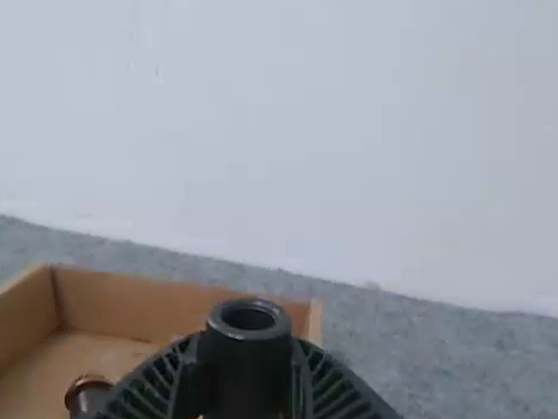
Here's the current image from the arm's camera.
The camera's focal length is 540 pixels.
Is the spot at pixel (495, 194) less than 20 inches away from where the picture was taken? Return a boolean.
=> True
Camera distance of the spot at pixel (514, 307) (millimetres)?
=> 388
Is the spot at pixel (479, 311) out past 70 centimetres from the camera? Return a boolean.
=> False
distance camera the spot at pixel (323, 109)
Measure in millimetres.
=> 379
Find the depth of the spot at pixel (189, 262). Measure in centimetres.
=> 41.2
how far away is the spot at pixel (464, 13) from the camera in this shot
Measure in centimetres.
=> 34.4
